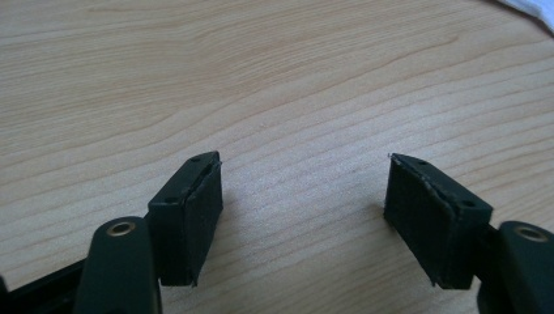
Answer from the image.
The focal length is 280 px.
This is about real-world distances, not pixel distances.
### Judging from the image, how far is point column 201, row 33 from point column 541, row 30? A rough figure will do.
8 in

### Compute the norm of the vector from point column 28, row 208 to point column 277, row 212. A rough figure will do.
4 in

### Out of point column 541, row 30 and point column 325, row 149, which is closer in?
Point column 325, row 149

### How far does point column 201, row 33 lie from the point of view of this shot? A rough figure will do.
6 in

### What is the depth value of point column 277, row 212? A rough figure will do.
4 in

